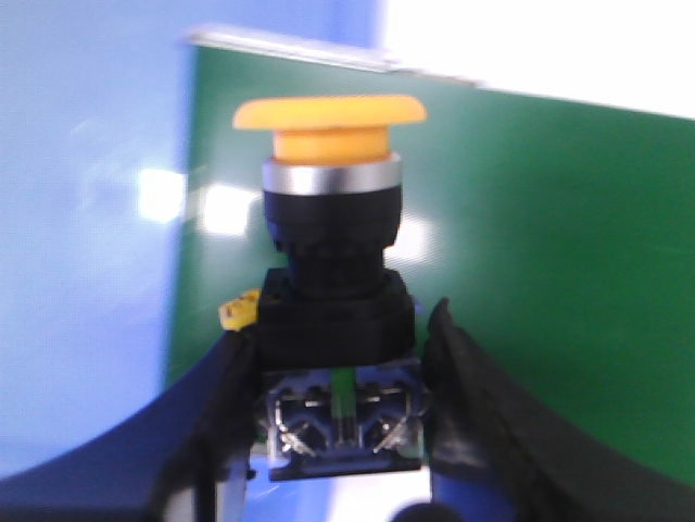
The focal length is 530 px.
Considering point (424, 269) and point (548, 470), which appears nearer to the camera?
point (548, 470)

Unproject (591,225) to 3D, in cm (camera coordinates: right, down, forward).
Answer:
(9.3, -0.4, 20.6)

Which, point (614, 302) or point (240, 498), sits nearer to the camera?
point (240, 498)

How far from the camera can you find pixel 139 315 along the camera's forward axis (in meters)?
0.208

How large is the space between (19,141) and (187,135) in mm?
66

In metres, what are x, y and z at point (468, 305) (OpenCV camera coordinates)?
(0.046, 0.026, 0.205)

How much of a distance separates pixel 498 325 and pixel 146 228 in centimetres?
14.1

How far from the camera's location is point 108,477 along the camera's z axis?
0.063 metres

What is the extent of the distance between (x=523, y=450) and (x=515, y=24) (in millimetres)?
181

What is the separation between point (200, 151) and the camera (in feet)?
0.650

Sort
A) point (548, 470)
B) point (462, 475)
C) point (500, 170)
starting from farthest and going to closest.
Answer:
point (500, 170) > point (462, 475) > point (548, 470)

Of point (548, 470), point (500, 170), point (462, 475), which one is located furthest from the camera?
point (500, 170)

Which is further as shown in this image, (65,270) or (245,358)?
(65,270)

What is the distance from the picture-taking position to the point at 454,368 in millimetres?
103

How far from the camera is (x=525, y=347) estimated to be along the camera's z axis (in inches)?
8.15

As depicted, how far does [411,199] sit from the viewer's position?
0.202 m

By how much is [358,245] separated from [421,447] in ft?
0.169

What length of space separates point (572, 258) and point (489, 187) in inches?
1.67

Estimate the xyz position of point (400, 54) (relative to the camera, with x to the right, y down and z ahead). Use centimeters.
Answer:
(1.9, -6.8, 20.1)

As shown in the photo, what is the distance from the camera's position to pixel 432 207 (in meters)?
0.203

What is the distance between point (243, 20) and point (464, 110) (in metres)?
0.089

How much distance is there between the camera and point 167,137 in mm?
204

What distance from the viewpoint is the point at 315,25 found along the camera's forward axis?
202 millimetres
